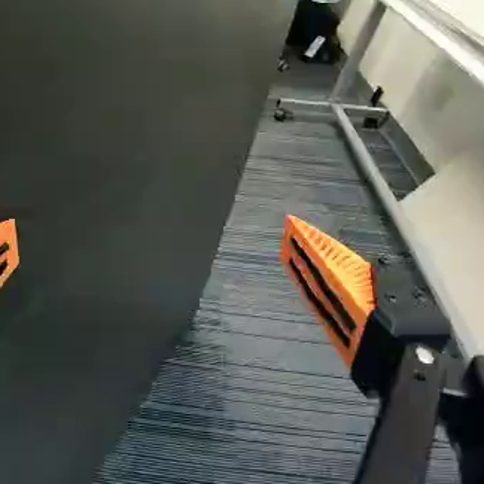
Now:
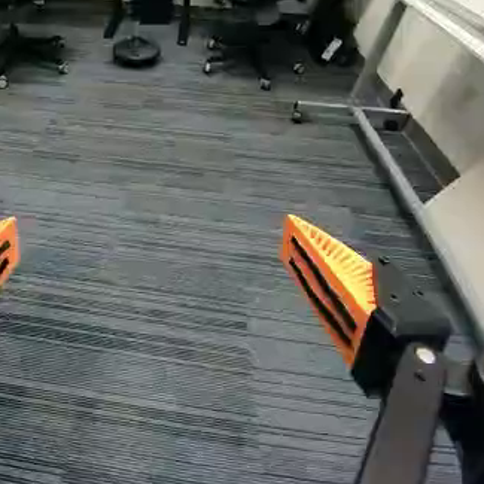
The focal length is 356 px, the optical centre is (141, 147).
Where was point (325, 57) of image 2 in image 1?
[308, 54]
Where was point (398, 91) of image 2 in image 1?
[378, 89]
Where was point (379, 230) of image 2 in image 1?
[355, 226]
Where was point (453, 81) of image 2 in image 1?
[430, 81]
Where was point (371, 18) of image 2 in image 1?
[353, 16]
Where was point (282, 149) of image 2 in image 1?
[263, 147]
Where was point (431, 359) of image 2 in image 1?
on the gripper
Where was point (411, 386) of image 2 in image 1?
on the gripper
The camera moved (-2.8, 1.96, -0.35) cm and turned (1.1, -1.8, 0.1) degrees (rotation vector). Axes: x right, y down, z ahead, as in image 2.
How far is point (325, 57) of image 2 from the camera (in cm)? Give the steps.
Match in image 1: (308, 54)
Lens distortion: small
With the camera's turn undone = (308, 54) rotated by (-1.1, 1.8, -0.1) degrees = (321, 60)
Shift in x = 321 - 325 = -4 px, too small to triangulate
Estimated depth ≈ 234.7 cm
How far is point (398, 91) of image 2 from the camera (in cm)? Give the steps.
Match in image 1: (378, 89)
Lens distortion: small
With the camera's turn undone = (378, 89) rotated by (-1.1, 1.8, -0.1) degrees = (394, 94)
Shift in x = 394 - 398 = -4 px, too small to triangulate
Estimated depth ≈ 189.9 cm
